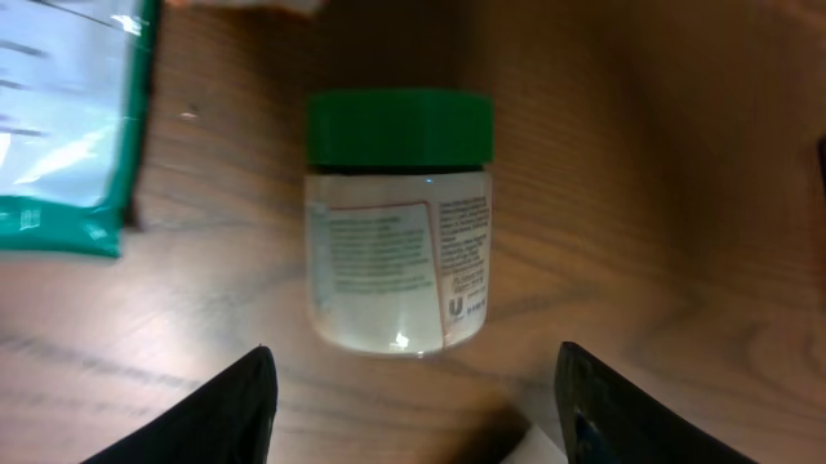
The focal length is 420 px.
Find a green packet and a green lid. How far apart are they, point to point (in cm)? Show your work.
Green packet: at (75, 44), depth ≈ 13.2 cm
Green lid: at (405, 126), depth ≈ 11.7 cm
Offset across the image ≈ 11.0 cm
Depth offset = 13.2 - 11.7 = 1.5 cm
Distance = √(offset across the image² + depth offset²) = √(11.0² + 1.5²) = 11.1 cm
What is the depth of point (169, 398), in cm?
17.5
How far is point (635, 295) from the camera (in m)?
0.250
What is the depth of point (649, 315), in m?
0.257
